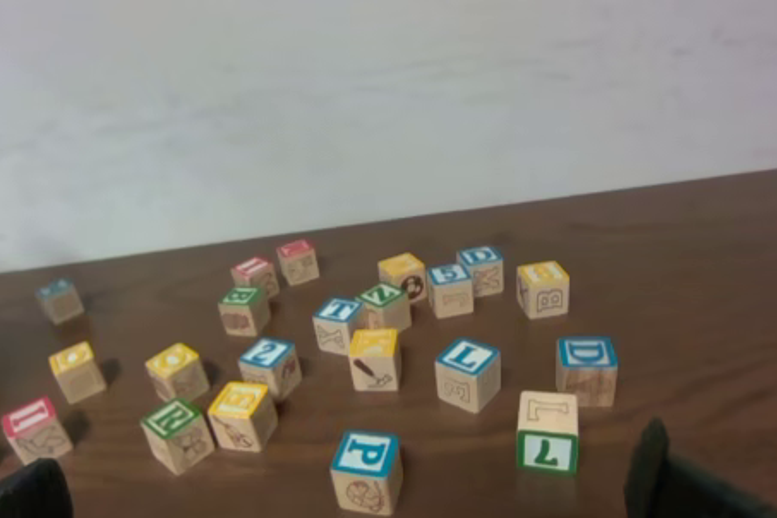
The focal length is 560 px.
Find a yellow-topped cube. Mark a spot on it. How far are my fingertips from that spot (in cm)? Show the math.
Where the fingertips would meet: at (343, 510), depth ≈ 9.5 cm
Yellow-topped cube: at (244, 412), depth ≈ 33.2 cm
Ahead = object depth - fingertip depth = 33.2 - 9.5 = 23.7 cm
Right of the fingertips ≈ -6.0 cm
Down from the fingertips ≈ 2.8 cm
Total distance = sqrt(ahead^2 + right^2 + down^2) = sqrt(23.7^2 + (-6.0)^2 + 2.8^2) = 24.6 cm
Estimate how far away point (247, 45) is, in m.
0.534
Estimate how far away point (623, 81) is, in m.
0.541
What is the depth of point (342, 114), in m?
0.564
